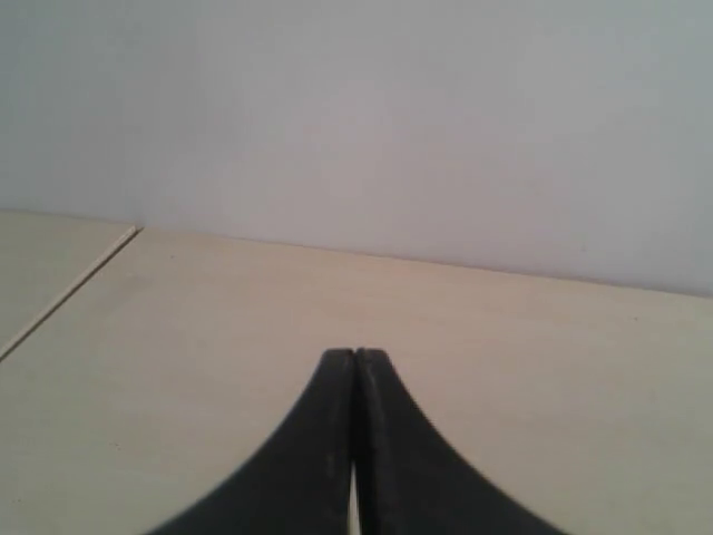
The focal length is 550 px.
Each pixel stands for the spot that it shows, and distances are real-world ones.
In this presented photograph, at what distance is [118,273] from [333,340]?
28.7cm

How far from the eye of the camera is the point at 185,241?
753mm

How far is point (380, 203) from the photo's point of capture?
2.340 ft

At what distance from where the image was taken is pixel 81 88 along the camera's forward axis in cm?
68.2

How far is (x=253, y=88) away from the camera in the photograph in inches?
25.65

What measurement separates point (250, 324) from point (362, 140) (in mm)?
258

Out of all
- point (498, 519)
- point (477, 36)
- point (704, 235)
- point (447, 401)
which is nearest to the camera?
point (498, 519)

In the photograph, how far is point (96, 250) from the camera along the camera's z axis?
71.6 centimetres

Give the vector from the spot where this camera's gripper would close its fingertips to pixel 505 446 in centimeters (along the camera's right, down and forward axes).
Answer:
(12.5, 13.9, 34.3)

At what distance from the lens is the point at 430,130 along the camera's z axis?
2.147 feet

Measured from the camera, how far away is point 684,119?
617 millimetres

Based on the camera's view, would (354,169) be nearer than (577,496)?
No

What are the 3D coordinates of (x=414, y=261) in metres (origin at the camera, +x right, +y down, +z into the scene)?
(0.082, 0.025, 0.742)

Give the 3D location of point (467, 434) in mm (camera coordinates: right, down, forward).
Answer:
(96, 163, 471)

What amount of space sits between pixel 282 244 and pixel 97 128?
0.912 feet

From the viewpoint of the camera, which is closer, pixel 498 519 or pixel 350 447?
pixel 498 519

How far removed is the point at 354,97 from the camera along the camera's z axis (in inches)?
25.30

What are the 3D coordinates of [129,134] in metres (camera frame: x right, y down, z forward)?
(-0.287, -0.139, 0.706)

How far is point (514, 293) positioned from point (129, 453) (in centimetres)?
46.0

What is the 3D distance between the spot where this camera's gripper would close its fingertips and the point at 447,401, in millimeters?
410

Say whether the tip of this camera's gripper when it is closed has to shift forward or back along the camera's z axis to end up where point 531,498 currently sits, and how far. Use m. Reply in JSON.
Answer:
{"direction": "forward", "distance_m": 0.298}

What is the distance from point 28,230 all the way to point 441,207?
1.830 ft

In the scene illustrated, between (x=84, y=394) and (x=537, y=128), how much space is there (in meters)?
0.545

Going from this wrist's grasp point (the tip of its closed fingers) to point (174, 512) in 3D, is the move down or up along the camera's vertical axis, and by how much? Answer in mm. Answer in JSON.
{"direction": "down", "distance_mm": 158}

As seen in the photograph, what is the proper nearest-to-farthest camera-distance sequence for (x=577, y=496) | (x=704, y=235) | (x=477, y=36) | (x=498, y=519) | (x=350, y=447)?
(x=498, y=519)
(x=350, y=447)
(x=577, y=496)
(x=477, y=36)
(x=704, y=235)

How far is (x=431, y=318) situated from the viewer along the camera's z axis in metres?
0.623

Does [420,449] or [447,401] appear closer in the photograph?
[420,449]
